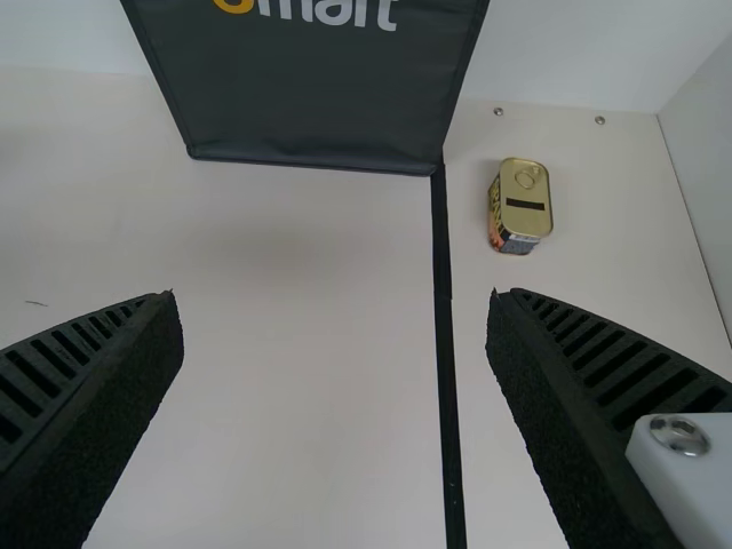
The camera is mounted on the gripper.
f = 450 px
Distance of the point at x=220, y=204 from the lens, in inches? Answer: ~19.9in
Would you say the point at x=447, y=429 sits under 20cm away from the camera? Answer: no
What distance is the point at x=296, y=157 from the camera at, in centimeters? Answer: ~52.8cm
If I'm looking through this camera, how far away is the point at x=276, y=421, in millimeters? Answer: ~409mm
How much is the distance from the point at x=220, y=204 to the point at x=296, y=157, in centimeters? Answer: ~10.4cm
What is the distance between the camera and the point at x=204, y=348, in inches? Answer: ~17.1in
